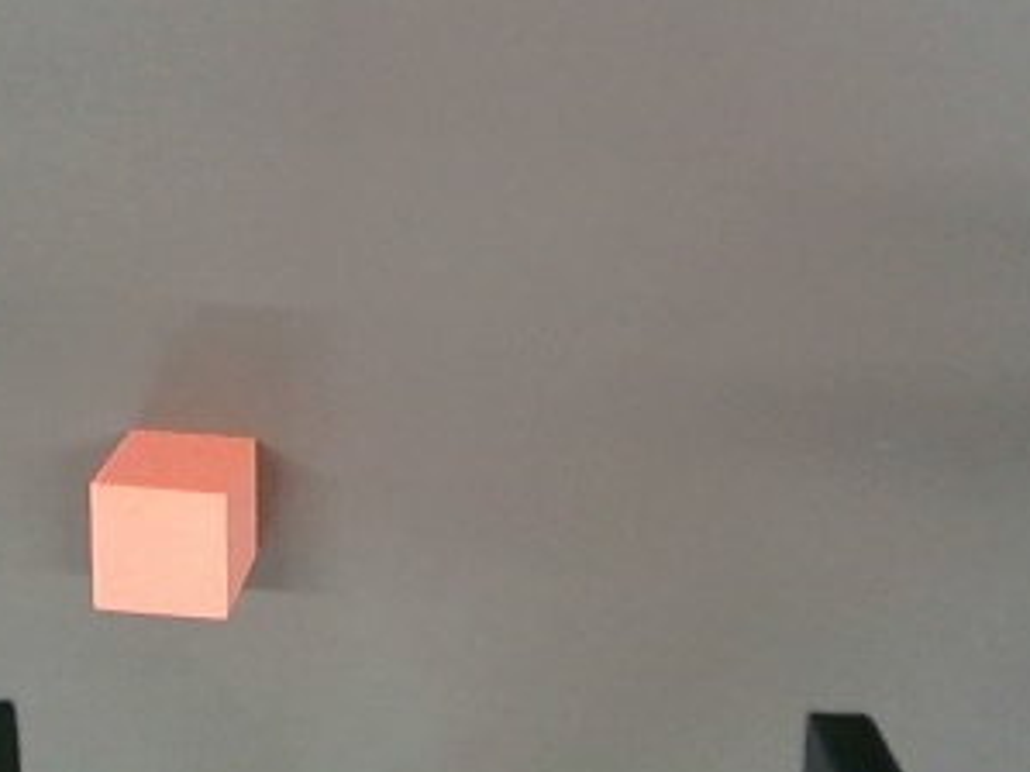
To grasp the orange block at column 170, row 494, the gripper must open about 72 millimetres.
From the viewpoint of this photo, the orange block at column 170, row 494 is 577 millimetres away.
